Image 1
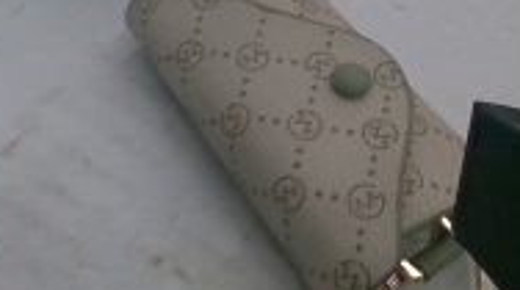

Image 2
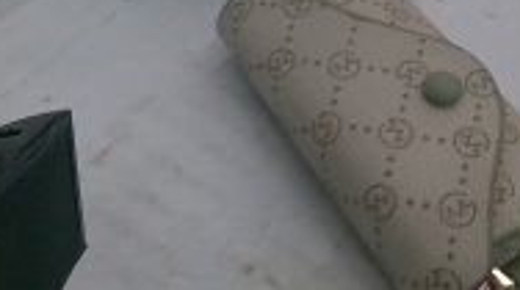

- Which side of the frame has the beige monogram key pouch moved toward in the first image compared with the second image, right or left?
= left
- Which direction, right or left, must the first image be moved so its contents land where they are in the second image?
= right
